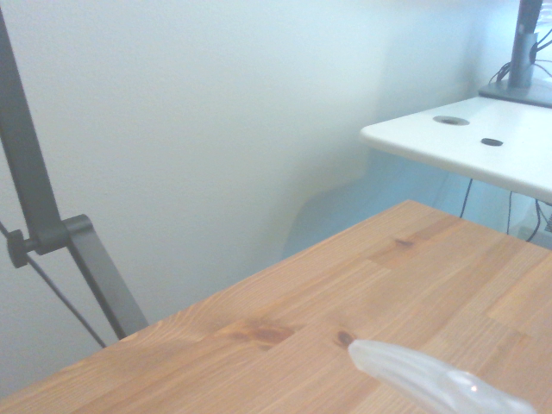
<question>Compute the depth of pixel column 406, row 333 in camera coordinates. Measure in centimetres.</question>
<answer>44 centimetres</answer>
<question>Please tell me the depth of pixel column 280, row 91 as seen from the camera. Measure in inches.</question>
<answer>33 inches</answer>
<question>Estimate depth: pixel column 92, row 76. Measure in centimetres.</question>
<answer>61 centimetres</answer>
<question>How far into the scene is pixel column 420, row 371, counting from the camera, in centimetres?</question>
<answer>40 centimetres</answer>
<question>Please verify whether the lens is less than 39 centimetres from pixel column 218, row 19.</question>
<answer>no</answer>
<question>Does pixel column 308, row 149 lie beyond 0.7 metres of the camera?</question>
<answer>yes</answer>
